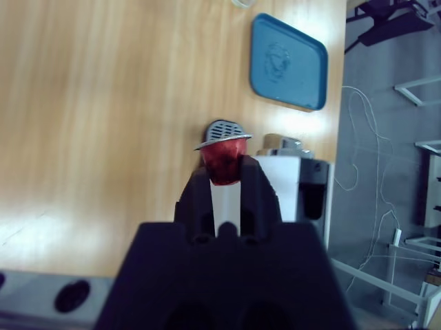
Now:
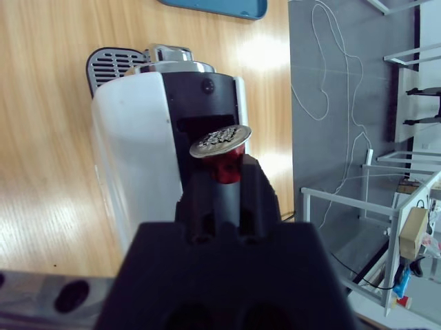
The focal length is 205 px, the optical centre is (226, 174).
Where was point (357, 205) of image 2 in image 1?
[382, 286]
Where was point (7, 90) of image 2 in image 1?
[153, 134]
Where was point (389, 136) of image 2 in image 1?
[419, 219]
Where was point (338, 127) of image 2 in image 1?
[366, 201]
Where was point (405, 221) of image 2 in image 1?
[433, 314]
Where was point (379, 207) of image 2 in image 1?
[405, 292]
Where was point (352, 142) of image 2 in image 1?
[380, 219]
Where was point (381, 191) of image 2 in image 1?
[408, 278]
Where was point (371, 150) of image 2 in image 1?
[399, 230]
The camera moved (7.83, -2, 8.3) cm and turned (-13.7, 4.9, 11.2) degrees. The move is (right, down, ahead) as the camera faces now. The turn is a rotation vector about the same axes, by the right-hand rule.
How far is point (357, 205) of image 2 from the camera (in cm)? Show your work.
Match in image 1: (382, 286)
Lens distortion: small
With the camera's turn undone = (382, 286) rotated by (13.7, -4.9, -11.2) degrees = (358, 199)
Disparity in y = 199 - 205 = -6 px, too small to triangulate
Depth ≈ 143.5 cm
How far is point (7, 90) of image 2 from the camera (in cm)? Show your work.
Match in image 1: (153, 134)
Lens distortion: too large to triangulate
Depth ≈ 21.3 cm
